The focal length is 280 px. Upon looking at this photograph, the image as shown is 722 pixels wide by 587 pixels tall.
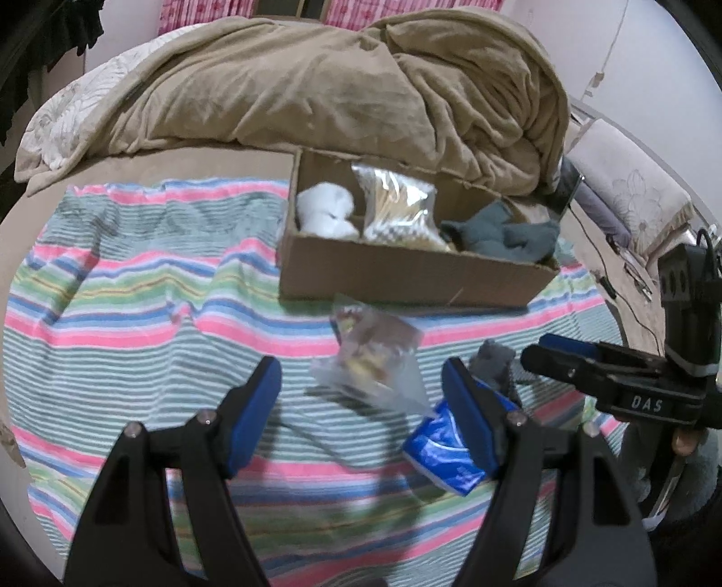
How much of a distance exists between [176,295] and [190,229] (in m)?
0.09

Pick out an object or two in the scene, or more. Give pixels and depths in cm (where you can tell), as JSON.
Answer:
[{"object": "striped blanket", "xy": [135, 316], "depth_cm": 16.1}, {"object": "cardboard box", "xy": [406, 272], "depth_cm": 19.1}, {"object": "blue packet", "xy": [445, 452], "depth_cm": 14.4}, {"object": "grey-green cloth", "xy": [501, 232], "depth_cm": 26.1}, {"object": "clear plastic snack bag", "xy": [375, 361]}]

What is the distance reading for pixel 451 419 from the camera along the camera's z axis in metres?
0.16

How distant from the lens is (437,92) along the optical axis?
38.4cm

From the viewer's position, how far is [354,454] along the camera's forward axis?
0.15 metres

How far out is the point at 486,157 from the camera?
0.46m

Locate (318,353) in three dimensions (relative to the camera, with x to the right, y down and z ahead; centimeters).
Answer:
(-2.8, 4.2, 18.6)

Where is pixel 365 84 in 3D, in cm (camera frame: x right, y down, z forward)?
(1.1, -32.7, 34.6)

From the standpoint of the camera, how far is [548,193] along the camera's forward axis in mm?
644

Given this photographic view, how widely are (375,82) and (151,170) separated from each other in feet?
1.21

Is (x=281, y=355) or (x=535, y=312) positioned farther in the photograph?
(x=535, y=312)

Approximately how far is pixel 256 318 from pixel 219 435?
0.392 feet

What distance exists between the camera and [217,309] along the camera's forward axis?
162 millimetres

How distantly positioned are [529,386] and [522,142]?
0.55 m

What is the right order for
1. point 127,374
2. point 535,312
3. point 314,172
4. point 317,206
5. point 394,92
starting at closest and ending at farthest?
1. point 127,374
2. point 317,206
3. point 314,172
4. point 535,312
5. point 394,92

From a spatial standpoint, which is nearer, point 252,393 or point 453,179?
point 252,393

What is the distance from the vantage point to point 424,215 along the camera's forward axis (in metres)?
0.22

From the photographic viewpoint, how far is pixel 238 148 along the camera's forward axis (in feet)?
1.21
